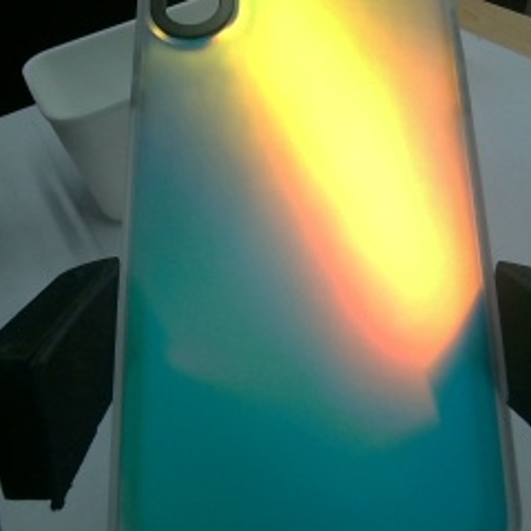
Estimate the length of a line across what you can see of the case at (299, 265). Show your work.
Physical size ≈ 6.3 cm
Endpoints: (122, 265), (492, 265)
Size in the image = 492 − 122 = 370 px
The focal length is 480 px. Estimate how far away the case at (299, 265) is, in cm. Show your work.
Distance from the camera = focal length × physical size ÷ size in the image = 480 × 6.3 ÷ 370 = 8.2 cm
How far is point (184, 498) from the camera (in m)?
0.074
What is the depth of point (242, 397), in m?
0.076
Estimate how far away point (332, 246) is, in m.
0.080
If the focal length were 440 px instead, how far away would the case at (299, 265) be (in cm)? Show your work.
Distance from the camera = focal length × physical size ÷ size in the image = 440 × 6.3 ÷ 370 = 7.5 cm
